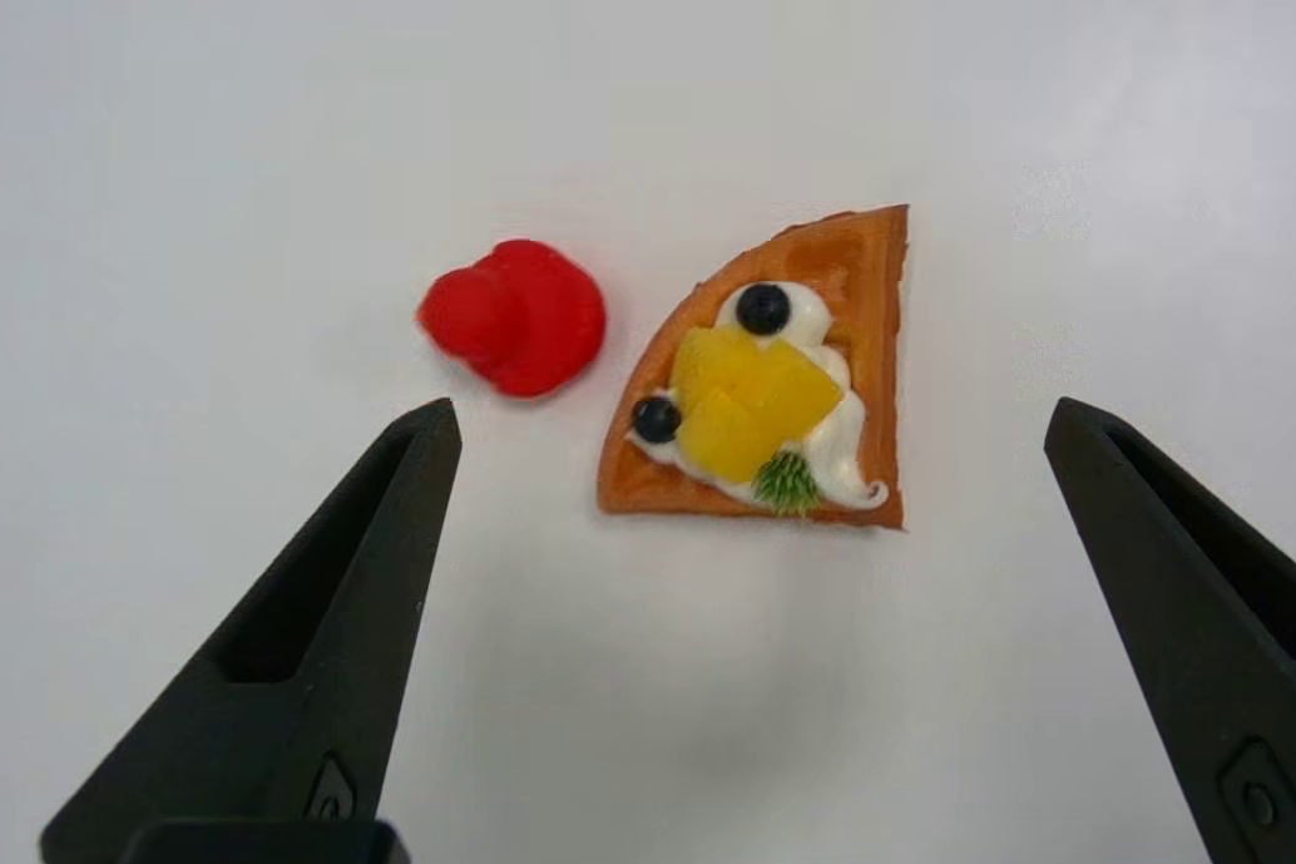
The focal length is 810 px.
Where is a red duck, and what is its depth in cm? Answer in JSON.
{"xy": [515, 317], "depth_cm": 22.6}
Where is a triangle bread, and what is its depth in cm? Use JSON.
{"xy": [772, 378], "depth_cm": 18.8}
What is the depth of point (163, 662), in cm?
30.1
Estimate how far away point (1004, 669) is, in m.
0.24
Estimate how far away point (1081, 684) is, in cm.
23.2
